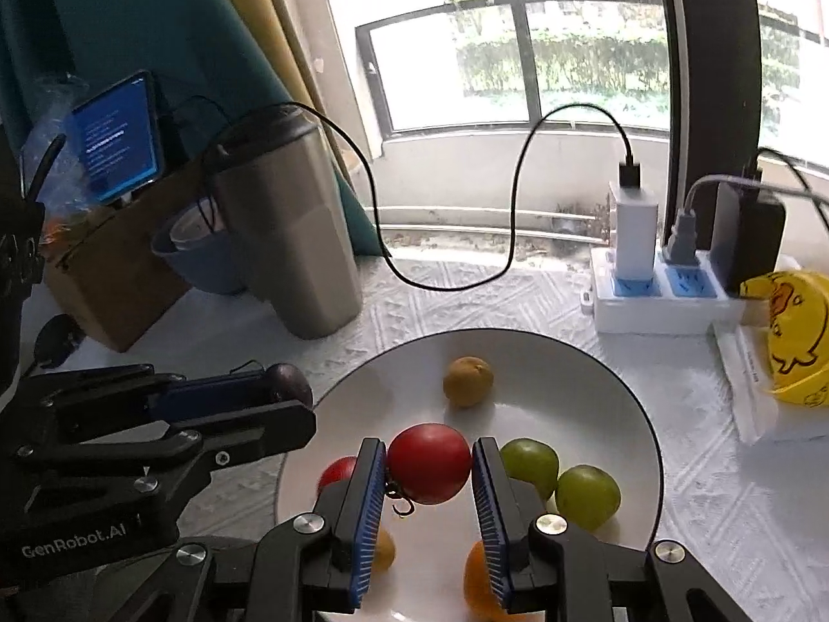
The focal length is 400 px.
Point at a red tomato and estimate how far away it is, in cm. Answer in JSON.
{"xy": [427, 459], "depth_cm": 11.5}
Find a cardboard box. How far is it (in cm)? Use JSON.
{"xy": [116, 288], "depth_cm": 32.6}
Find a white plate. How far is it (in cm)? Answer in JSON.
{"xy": [556, 396], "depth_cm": 20.1}
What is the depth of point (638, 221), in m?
0.212
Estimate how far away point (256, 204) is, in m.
0.221
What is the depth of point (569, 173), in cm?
151.7
